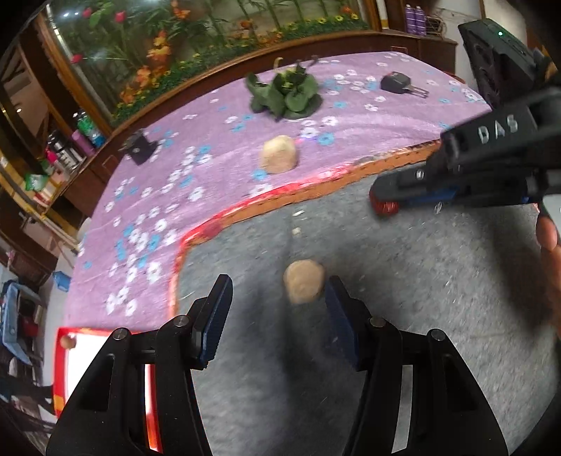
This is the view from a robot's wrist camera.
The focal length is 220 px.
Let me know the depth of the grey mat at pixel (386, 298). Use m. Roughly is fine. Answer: About 0.13 m.
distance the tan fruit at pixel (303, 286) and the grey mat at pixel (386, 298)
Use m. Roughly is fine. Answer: About 0.06 m.
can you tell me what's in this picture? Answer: a black gripper reaches over a table with a flowery cloth and a dark mat, with a few small round things and a leafy green item on it, while another robot arm comes in from the right.
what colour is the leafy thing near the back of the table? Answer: it's green.
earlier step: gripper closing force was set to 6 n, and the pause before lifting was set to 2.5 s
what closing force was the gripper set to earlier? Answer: 6 n
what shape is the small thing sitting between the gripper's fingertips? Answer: it's roughly round.
